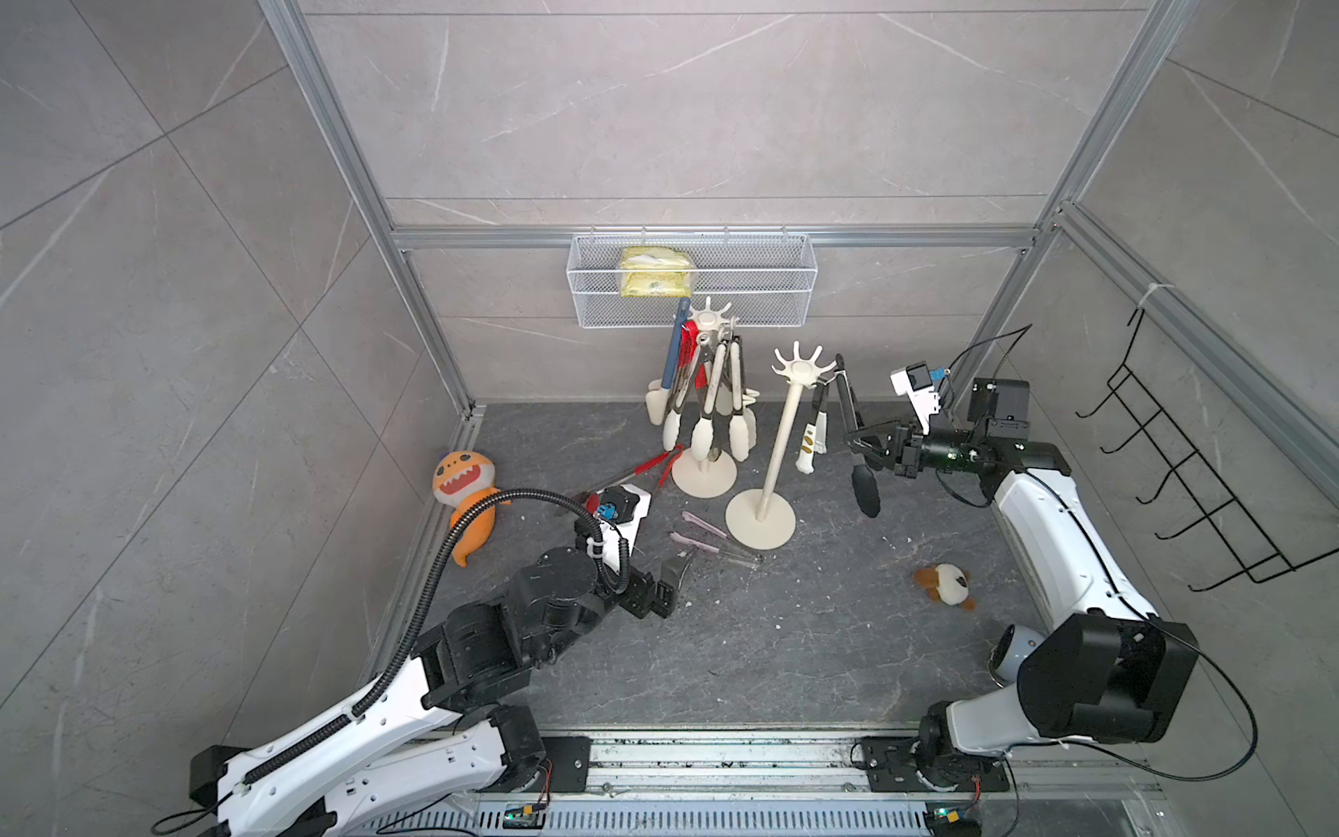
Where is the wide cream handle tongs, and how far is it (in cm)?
(738, 423), 87.6 cm
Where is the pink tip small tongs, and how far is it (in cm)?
(736, 553), 98.1 cm
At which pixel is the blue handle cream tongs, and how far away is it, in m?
(657, 396), 0.914 m
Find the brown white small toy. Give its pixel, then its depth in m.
(948, 584), 0.903 m
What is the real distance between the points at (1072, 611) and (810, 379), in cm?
38.7
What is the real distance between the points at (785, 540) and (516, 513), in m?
0.55
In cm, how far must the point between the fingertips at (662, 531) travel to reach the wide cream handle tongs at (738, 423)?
30.5
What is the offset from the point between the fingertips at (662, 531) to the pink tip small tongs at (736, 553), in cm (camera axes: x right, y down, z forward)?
13.1, 10.0, 34.4
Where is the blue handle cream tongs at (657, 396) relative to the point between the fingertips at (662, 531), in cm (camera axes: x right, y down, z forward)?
-1.8, -19.6, 27.7
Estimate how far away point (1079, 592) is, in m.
0.45
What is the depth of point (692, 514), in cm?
100.6
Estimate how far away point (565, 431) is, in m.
1.18
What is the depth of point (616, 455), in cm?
113.3
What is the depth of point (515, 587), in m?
0.43
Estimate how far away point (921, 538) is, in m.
0.99
